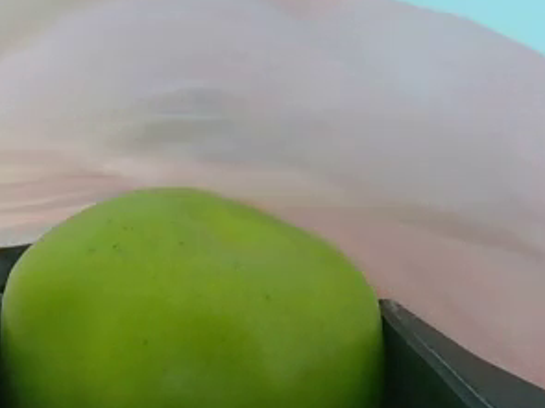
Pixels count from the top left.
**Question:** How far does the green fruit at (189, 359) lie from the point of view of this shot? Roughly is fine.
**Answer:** Around 11 centimeters.

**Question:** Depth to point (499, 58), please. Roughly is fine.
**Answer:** It's about 40 centimeters away.

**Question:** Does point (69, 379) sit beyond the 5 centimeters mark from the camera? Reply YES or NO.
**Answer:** YES

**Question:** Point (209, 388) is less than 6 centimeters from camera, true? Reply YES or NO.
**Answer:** NO

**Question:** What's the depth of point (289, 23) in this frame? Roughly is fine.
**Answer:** It's about 38 centimeters away.

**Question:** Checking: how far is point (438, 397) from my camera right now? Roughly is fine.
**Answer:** Close to 11 centimeters.

